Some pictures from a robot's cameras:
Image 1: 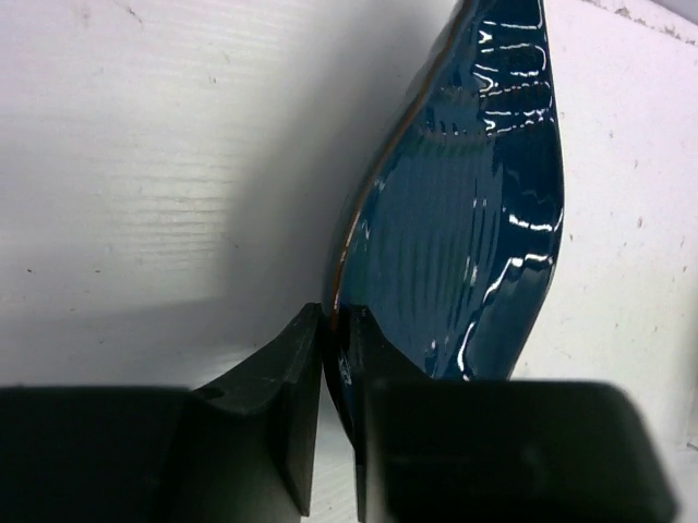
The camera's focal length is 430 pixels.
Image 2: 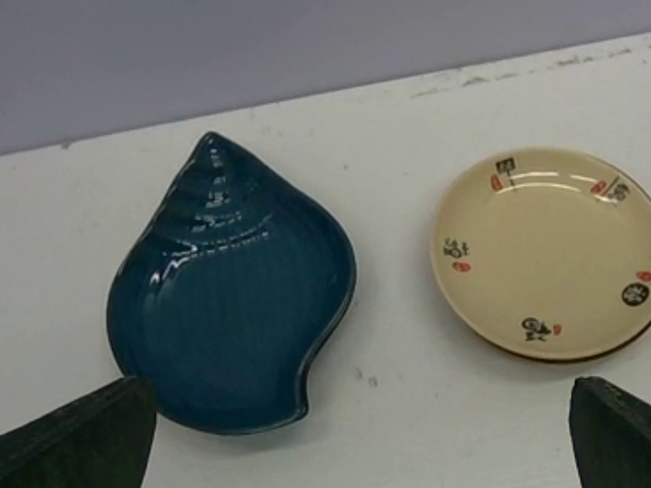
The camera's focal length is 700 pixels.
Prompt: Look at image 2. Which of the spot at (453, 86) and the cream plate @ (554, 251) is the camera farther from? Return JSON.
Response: {"result": "spot at (453, 86)"}

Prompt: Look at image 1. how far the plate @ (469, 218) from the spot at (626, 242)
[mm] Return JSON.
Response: {"result_mm": 205}

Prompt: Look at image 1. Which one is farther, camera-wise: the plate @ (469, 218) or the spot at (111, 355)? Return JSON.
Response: {"result": "plate @ (469, 218)"}

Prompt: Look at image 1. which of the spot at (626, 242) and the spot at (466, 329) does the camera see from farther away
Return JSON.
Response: {"result": "spot at (626, 242)"}

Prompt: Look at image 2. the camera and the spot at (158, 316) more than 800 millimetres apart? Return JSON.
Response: {"result": false}

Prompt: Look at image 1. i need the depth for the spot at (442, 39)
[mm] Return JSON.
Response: {"result_mm": 145}

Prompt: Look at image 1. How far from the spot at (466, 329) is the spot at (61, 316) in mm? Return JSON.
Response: {"result_mm": 161}

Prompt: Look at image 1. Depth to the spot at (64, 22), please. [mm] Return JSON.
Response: {"result_mm": 120}

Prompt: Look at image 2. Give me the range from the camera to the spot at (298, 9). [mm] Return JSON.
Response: {"result_mm": 496}

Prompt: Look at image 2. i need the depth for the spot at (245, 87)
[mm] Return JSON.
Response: {"result_mm": 553}

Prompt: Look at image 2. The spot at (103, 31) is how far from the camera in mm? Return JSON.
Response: {"result_mm": 496}

